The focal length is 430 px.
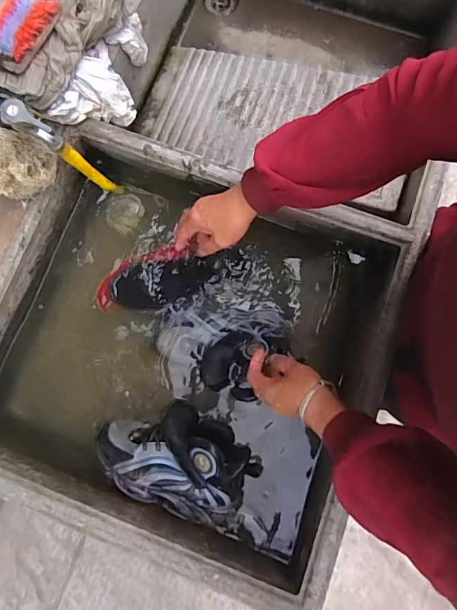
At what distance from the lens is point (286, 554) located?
24.39 inches

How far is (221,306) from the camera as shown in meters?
0.650

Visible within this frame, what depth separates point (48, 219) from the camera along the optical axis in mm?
606

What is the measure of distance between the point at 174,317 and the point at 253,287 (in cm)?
12.7

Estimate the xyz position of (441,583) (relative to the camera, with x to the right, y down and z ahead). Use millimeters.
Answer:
(174, 221, 391)

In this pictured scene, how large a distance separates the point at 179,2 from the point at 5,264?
21.82 inches

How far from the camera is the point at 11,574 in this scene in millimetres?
1255

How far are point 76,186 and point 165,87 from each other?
26.6 cm

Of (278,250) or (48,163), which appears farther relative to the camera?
(278,250)

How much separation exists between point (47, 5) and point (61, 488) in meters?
0.609

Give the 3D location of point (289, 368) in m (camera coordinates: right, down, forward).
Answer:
(0.075, 0.074, 0.552)

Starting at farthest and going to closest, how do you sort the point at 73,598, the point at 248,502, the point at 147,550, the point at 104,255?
the point at 73,598
the point at 104,255
the point at 248,502
the point at 147,550

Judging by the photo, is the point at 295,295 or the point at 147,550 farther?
the point at 295,295

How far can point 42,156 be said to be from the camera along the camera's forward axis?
1.837 ft

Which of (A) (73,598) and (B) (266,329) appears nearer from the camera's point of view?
(B) (266,329)

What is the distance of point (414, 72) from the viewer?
343mm

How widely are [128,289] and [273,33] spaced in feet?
1.842

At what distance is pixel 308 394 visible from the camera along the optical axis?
1.719 ft

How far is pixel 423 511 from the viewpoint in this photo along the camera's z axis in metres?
0.410

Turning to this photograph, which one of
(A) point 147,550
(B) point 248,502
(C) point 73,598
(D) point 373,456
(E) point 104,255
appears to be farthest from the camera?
(C) point 73,598

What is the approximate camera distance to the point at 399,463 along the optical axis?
440 mm

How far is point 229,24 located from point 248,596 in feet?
2.969

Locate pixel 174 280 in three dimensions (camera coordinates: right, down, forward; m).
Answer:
(-0.082, -0.041, 0.651)
